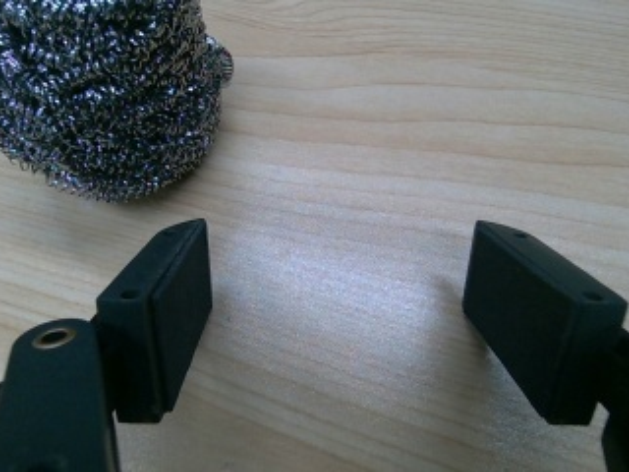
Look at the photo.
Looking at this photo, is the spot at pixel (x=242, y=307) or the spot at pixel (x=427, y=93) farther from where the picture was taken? The spot at pixel (x=427, y=93) is the farther one.
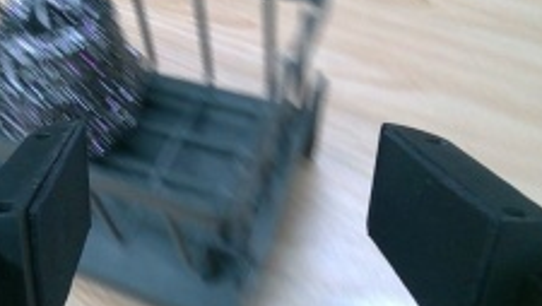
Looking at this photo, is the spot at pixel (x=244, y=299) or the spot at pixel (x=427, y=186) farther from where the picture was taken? The spot at pixel (x=244, y=299) is the farther one.
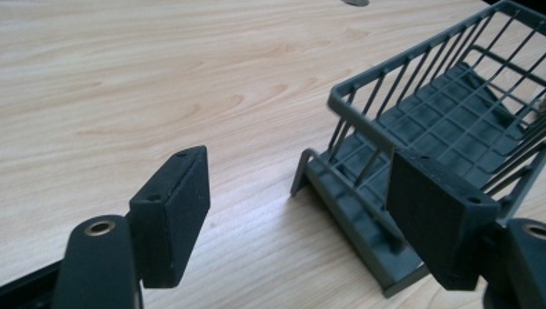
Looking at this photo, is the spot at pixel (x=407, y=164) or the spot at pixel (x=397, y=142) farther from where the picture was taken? The spot at pixel (x=397, y=142) is the farther one.
